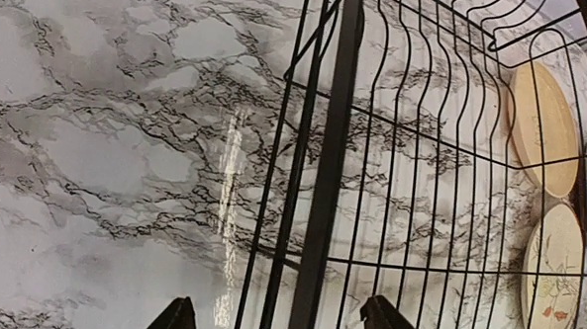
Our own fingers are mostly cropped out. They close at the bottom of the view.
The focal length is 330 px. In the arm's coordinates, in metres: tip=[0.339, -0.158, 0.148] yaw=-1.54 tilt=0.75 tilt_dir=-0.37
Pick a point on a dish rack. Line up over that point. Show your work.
Dish rack: at (401, 198)
Going straight down, the gripper lands at: (213, 266)
Offset right in the picture ~ 0.163 m
Offset up in the picture ~ 0.049 m
Picture right, in the arm's axes = (cos(yaw), sin(yaw)) = (cos(-1.54), sin(-1.54)) = (0.031, -1.000)
Picture up, in the arm's axes = (-sin(yaw), cos(yaw)) = (1.000, 0.031)
Move = offset right * picture right + offset up * picture up = 0.163 * (0.031, -1.000) + 0.049 * (1.000, 0.031) = (0.054, -0.161) m
New position = tip + move = (0.339, -0.158) + (0.054, -0.161) = (0.393, -0.319) m
Distance to move = sqrt(0.054**2 + (-0.161)**2) = 0.170 m
Lined up already (within 0.02 m)? 0.170 >= 0.02, so no
